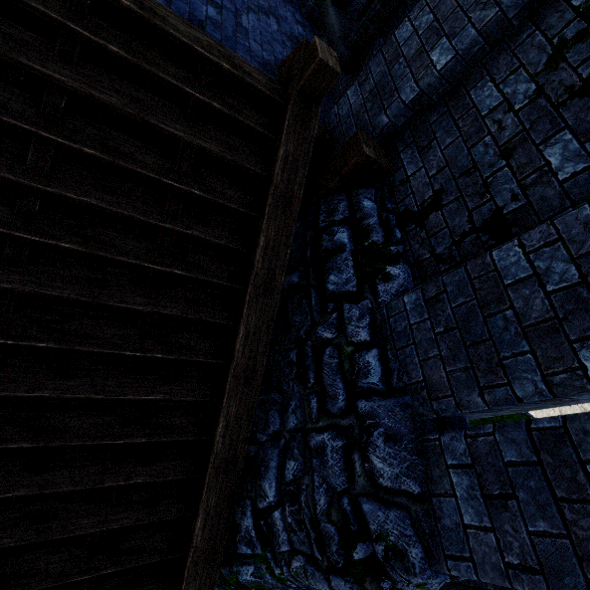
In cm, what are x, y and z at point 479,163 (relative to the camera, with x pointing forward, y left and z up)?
(274, -156, 111)

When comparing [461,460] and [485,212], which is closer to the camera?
[461,460]

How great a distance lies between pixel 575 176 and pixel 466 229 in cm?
74

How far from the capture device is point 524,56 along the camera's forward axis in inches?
103

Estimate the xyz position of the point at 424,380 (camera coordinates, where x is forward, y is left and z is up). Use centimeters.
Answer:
(243, -98, -65)

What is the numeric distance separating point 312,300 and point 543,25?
2895mm

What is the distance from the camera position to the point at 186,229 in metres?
2.93

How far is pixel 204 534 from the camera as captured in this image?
307 cm

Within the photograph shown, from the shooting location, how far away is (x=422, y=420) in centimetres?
243

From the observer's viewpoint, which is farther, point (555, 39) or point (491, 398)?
point (555, 39)

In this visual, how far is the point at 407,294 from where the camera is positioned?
108 inches

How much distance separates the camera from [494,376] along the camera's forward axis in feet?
6.74

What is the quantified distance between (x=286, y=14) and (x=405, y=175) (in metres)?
3.99

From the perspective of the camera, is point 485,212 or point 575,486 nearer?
point 575,486

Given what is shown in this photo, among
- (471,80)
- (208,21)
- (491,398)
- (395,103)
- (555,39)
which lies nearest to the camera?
(491,398)

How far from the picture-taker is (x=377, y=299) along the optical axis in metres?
2.97

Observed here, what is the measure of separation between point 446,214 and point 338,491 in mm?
2539

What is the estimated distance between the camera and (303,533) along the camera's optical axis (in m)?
2.71

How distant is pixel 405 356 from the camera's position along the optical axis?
8.55 ft

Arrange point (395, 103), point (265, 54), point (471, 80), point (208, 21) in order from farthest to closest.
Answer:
point (265, 54) → point (208, 21) → point (395, 103) → point (471, 80)

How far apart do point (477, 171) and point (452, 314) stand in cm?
131

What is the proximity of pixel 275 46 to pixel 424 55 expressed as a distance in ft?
7.53

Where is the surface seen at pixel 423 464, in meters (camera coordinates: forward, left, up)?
(2.30, -0.92, -1.21)
